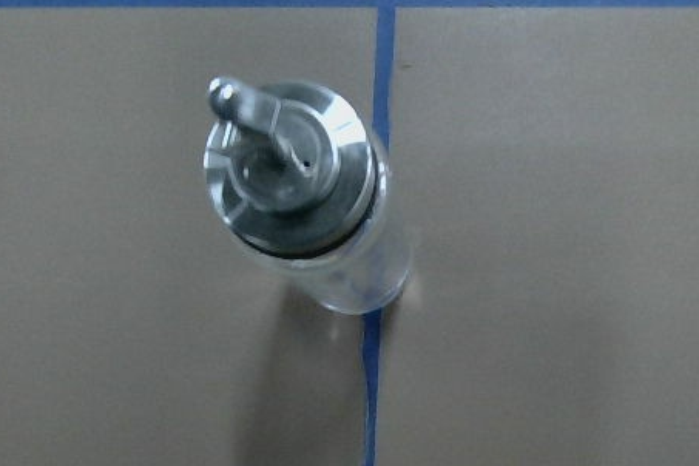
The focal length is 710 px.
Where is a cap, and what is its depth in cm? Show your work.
Pixel: (290, 158)
Edge pixels: (204, 164), (373, 174)
Span in pixels = √((373 - 204)² + (174 - 164)²) = 169 px
True span ≈ 5.4 cm
Distance from the camera = focal length × true span / span in pixels = 710 × 5.4 / 169 = 22.7 cm
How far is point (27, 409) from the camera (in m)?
0.387
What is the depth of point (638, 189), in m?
0.373
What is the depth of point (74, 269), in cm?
38.9
